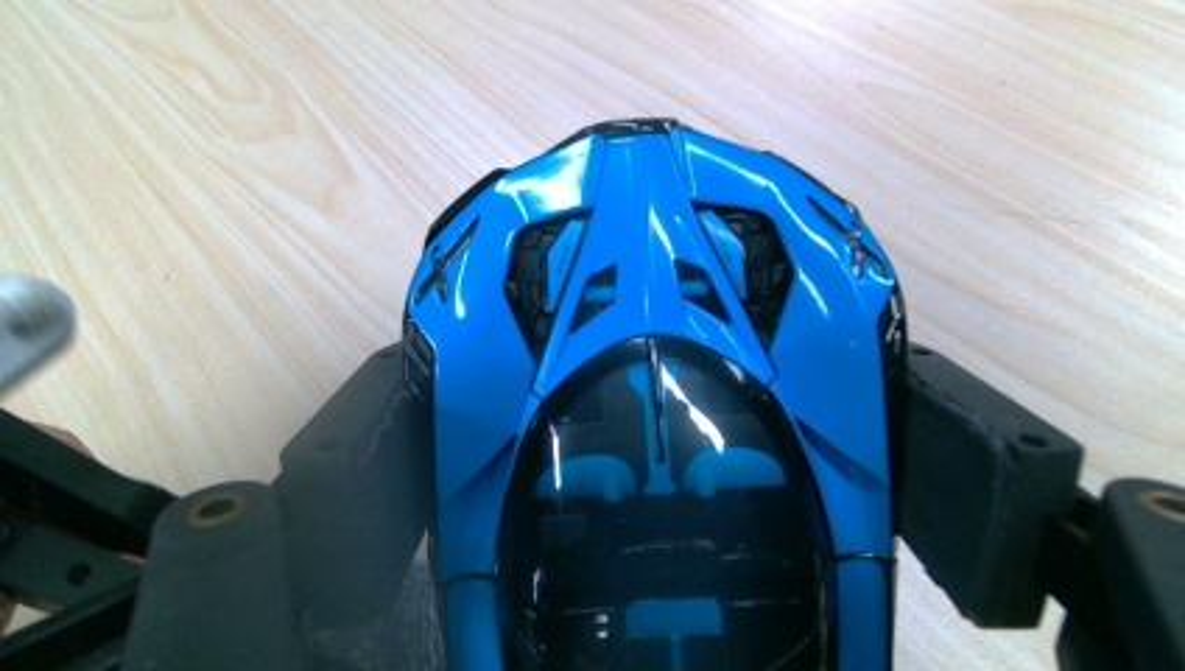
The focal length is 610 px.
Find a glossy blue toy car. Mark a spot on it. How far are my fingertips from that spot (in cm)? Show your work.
Where the fingertips would meet: pixel (639, 370), depth ≈ 11.2 cm
Glossy blue toy car: pixel (655, 325), depth ≈ 7.0 cm
Forward = object depth - fingertip depth = 7.0 - 11.2 = -4.2 cm
Right of the fingertips ≈ -0.1 cm
Down from the fingertips ≈ -0.8 cm
Straight-line distance = √(forward² + right² + down²) = √((-4.2)² + (-0.1)² + (-0.8)²) = 4.3 cm
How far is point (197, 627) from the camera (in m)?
0.043
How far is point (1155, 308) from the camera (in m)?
0.186
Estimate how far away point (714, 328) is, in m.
0.070
